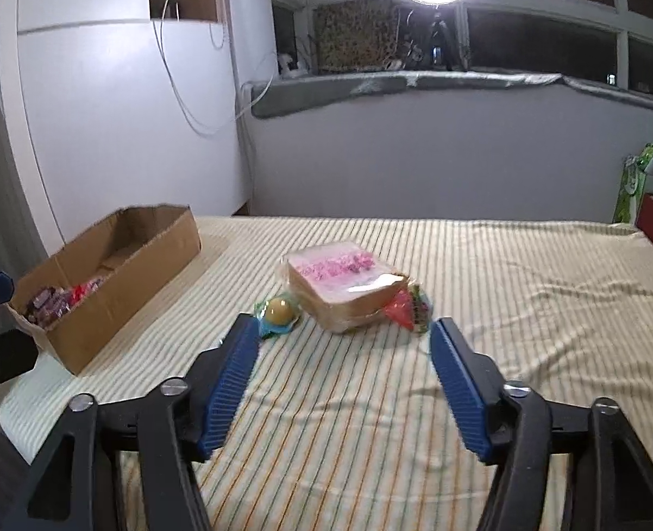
Q: What's the depth of the spot at <584, 307> in this frame?
A: 25.2 centimeters
Q: Judging from the image, how far is the spot at <350, 79> from the spot at <327, 333>?
A: 66.8 centimeters
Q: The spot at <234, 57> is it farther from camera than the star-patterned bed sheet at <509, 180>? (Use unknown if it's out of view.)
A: unknown
